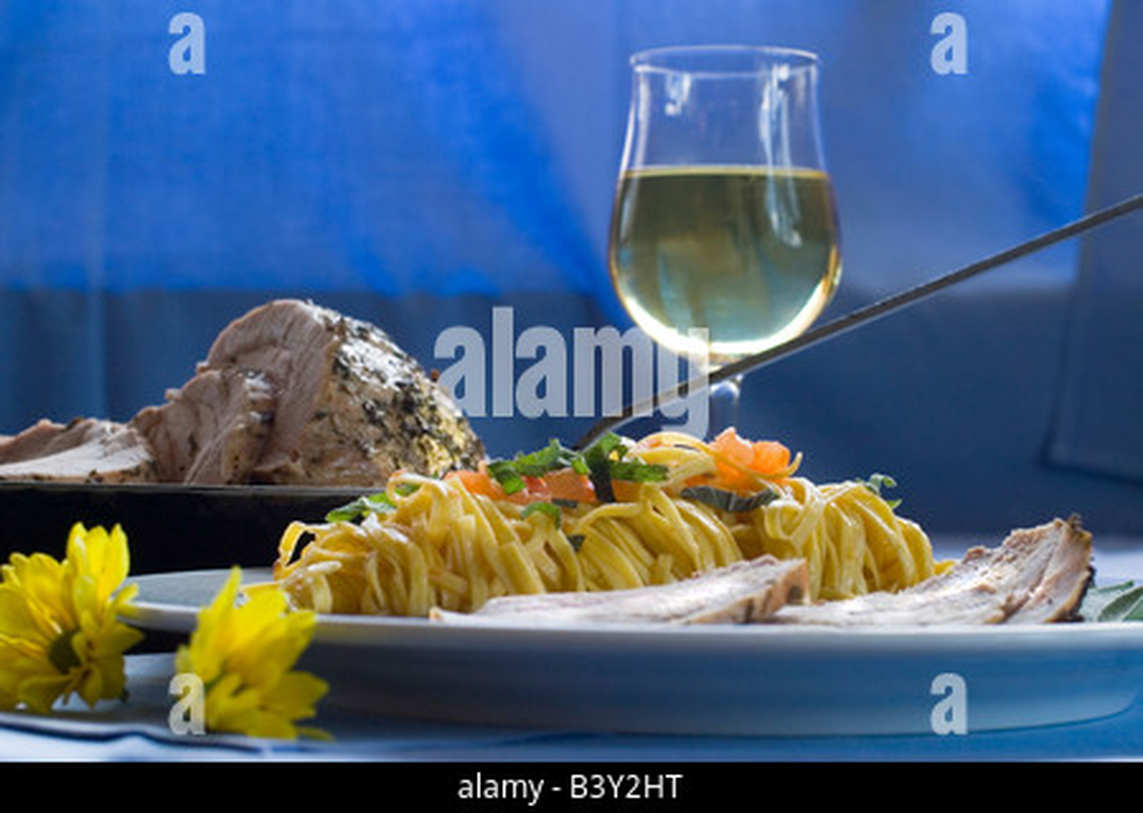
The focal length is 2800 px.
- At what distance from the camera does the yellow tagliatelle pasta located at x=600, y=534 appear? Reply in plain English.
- The depth of the yellow tagliatelle pasta located at x=600, y=534 is 747 millimeters.
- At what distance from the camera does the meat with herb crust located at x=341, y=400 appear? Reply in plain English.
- The depth of the meat with herb crust located at x=341, y=400 is 898 millimeters.
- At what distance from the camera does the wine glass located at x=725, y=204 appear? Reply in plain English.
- The depth of the wine glass located at x=725, y=204 is 951 millimeters.
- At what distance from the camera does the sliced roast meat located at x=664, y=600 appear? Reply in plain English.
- The depth of the sliced roast meat located at x=664, y=600 is 652 millimeters.
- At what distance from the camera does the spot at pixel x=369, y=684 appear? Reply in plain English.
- The depth of the spot at pixel x=369, y=684 is 631 millimeters.
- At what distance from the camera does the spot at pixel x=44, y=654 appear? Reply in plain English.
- The depth of the spot at pixel x=44, y=654 is 639 millimeters.
